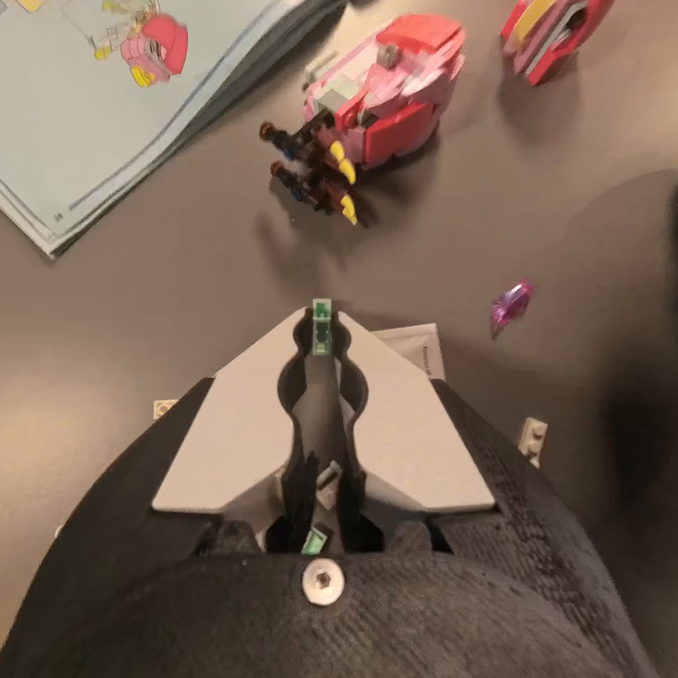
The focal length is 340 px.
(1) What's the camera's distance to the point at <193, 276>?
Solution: 6.2 inches.
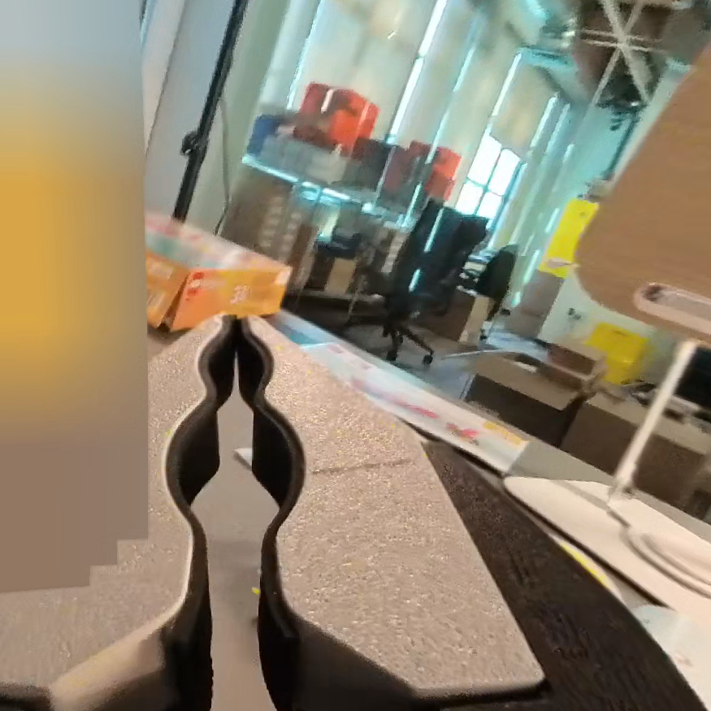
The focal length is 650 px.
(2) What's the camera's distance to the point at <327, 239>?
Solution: 196.5 inches.
